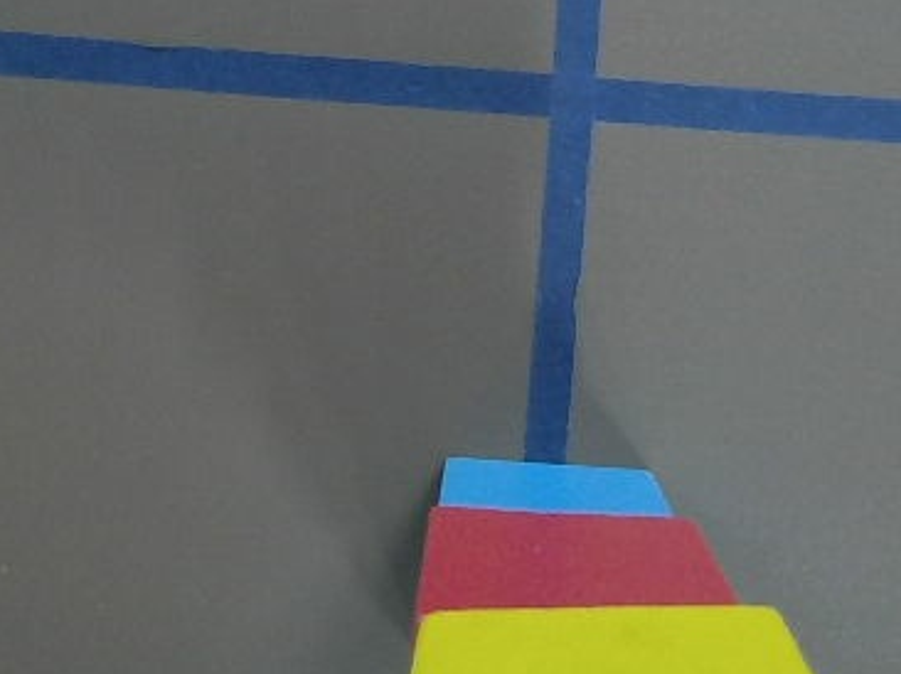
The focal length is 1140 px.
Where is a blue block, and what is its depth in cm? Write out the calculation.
Pixel: (535, 488)
Edges: (443, 481), (664, 496)
Size in pixels = √((664 − 443)² + (496 − 481)²) = 222 px
Actual size ≈ 4.8 cm
Distance from the camera = focal length × actual size ÷ size in pixels = 1140 × 4.8 ÷ 222 = 24.6 cm
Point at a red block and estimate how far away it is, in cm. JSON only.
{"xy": [486, 557], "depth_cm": 19.7}
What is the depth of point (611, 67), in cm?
26.4
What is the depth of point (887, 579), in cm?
26.9
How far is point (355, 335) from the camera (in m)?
0.27
